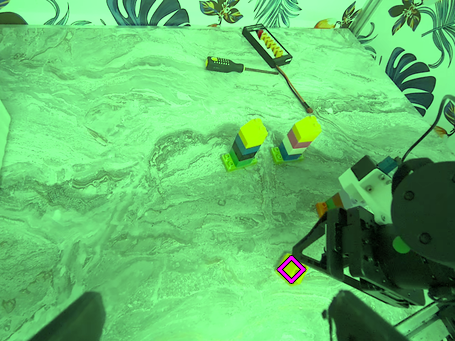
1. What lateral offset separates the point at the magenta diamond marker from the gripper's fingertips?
right: 0.106 metres
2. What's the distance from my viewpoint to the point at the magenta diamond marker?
0.360 metres
